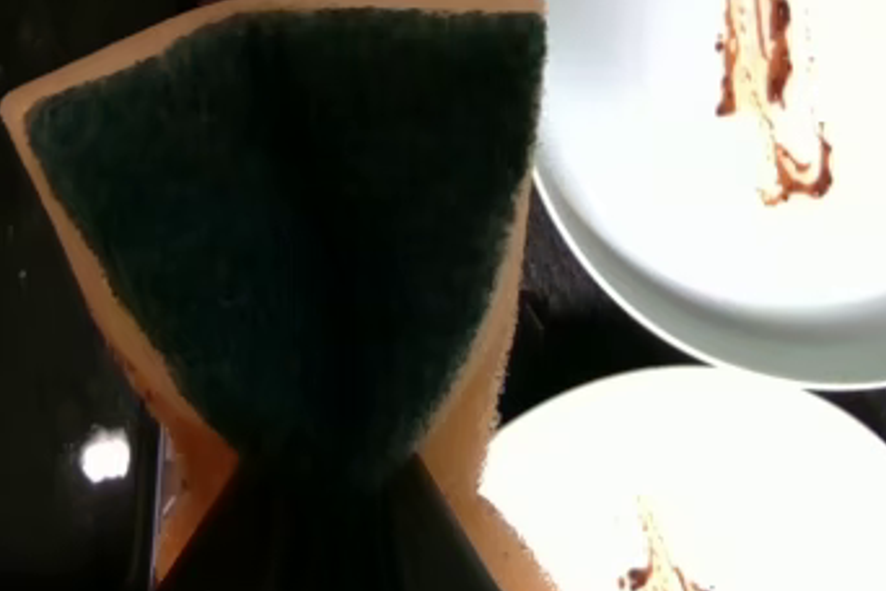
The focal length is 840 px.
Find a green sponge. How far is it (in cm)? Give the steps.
Pixel: (288, 164)
Opposite edges: (85, 238), (504, 252)
Apparent size = sqrt((504 - 85)^2 + (252 - 238)^2) = 419 px
Actual size: about 4.2 cm
Distance = focal length * actual size / apparent size = 840 * 4.2 / 419 = 8.4 cm
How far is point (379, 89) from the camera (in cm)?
8.6
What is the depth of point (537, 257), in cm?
22.7
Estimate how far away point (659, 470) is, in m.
0.226
